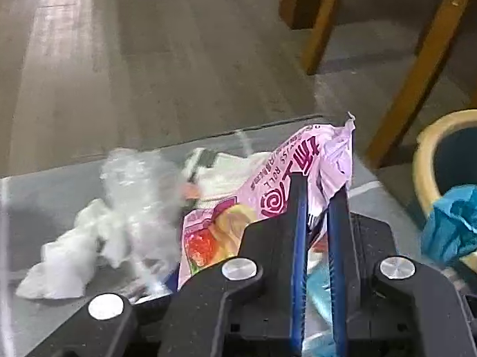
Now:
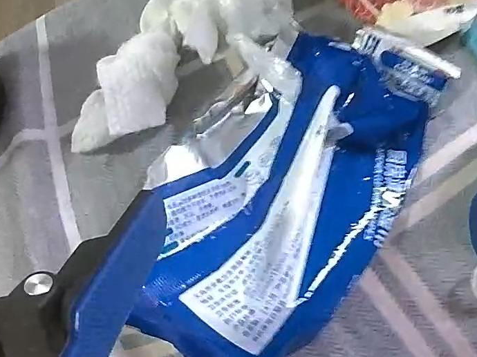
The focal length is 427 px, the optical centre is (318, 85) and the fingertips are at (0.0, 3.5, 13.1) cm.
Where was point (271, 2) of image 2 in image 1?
[163, 239]
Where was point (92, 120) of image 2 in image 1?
[34, 281]
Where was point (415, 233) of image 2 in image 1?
out of view
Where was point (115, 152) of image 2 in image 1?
[46, 304]
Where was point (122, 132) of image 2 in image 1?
[54, 297]
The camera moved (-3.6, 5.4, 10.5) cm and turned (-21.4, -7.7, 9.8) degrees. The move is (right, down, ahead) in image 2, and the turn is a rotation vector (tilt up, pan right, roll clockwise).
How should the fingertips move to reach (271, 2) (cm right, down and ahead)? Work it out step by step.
Same point in image 1: (163, 239)
Lens distortion: too large to triangulate
Depth by eye ≈ 21.5 cm
Right of the camera = (x - centre x) × depth / focal length = (271 - 318) × 21.5 / 427 = -2.4 cm
Down from the camera = (y - centre y) × depth / focal length = (2 - 85) × 21.5 / 427 = -4.2 cm
From the fingertips = (right, down, depth) - fingertips = (-2.4, -4.2, 21.5) - (0.0, 3.5, 13.1) = (-2.4, -7.7, 8.4) cm
Would closing now pinch that exact spot? no
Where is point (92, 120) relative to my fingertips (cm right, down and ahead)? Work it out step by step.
Same point in image 1: (34, 281)
Lens distortion: too large to triangulate
Depth by eye ≈ 18.8 cm
Right of the camera ≈ -11.1 cm
Down from the camera ≈ 1.7 cm
From the fingertips = (right, down, depth) - fingertips = (-11.1, 1.7, 18.8) - (0.0, 3.5, 13.1) = (-11.1, -1.8, 5.7) cm
Would closing now pinch that exact spot? no
